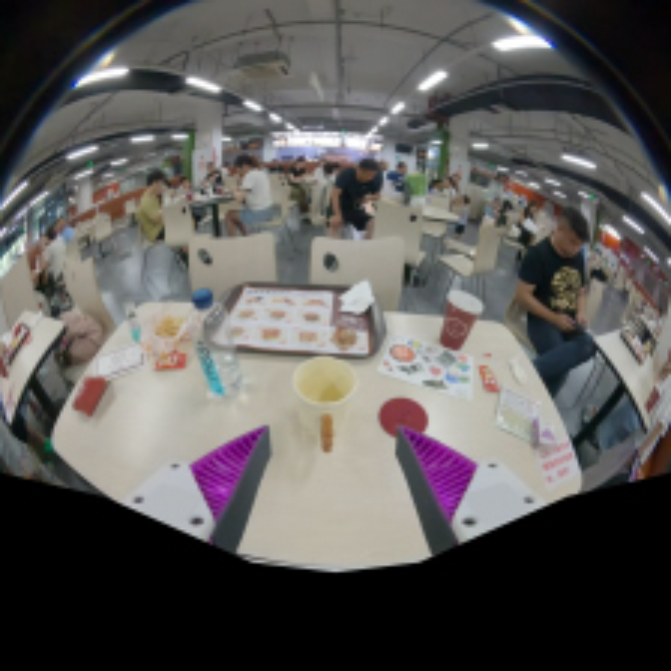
Which one is less deep in the scene, the table at (x=316, y=510) or the surface at (x=474, y=369)?
The table at (x=316, y=510)
Please determine how far apart the table at (x=316, y=510) and the surface at (x=483, y=393) are.
Around 40.3 cm
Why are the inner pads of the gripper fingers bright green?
They aren't green; the pads are purple.
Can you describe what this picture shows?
A fisheye view of a busy dining hall, with two gripper fingers reaching over a table strewn with a tray, cups, a bottle and food packaging.
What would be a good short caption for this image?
Gripper over a messy fast-food table
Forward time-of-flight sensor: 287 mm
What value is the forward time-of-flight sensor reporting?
The forward time-of-flight sensor reports 287 mm.
